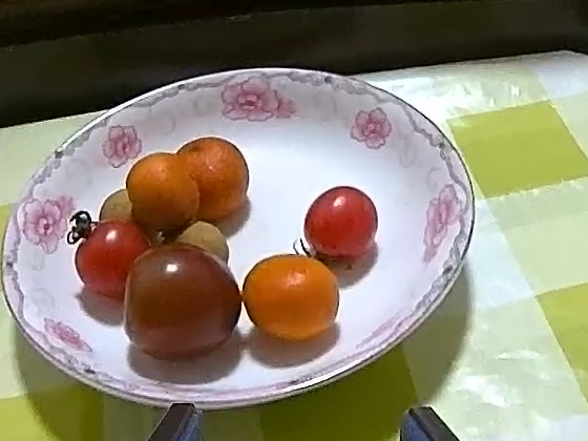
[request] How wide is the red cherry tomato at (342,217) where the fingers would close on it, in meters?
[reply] I'd put it at 0.027 m.
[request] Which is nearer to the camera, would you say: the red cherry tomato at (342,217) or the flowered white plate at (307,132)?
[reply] The red cherry tomato is the nearer one.
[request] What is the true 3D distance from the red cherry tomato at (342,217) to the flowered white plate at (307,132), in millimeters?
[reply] About 72 mm apart.
